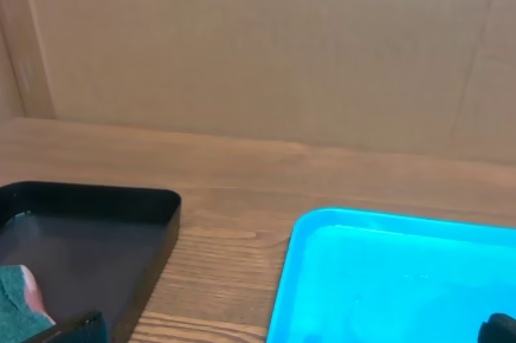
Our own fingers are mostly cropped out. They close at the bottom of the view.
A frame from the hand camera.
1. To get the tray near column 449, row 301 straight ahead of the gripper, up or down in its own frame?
down
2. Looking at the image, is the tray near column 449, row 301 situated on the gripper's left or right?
right
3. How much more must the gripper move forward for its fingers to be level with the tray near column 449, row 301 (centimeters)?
approximately 19.0 cm
